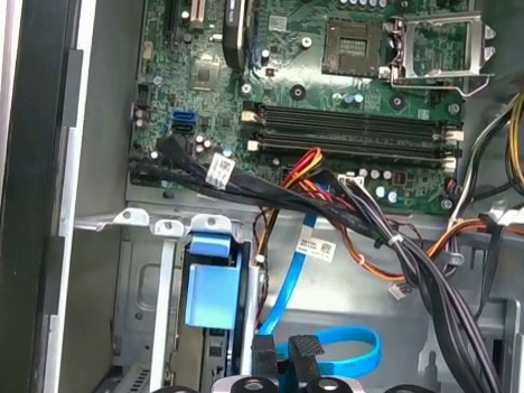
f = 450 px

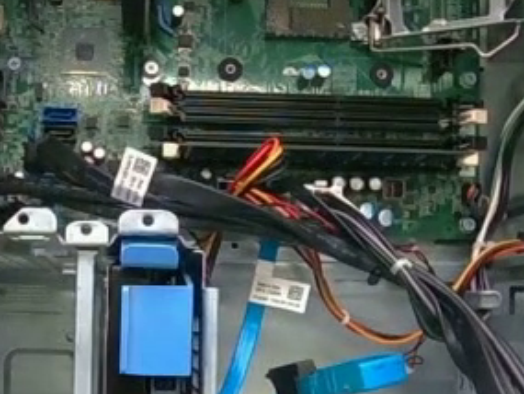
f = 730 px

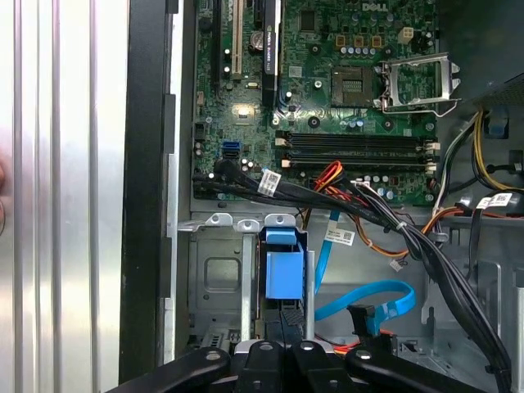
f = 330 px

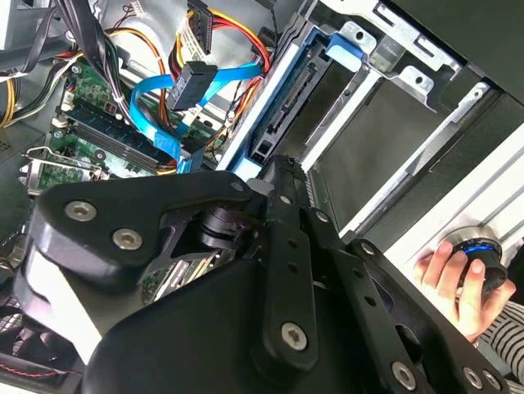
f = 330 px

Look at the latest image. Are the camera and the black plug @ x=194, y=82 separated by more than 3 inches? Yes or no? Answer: Yes
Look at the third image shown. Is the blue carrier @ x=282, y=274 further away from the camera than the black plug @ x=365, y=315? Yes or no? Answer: Yes
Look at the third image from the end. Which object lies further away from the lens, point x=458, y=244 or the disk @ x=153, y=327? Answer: point x=458, y=244
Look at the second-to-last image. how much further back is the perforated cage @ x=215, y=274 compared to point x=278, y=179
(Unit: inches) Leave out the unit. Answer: 3.5
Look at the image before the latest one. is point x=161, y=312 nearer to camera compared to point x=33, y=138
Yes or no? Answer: Yes
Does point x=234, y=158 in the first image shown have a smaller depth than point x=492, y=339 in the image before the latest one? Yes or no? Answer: No
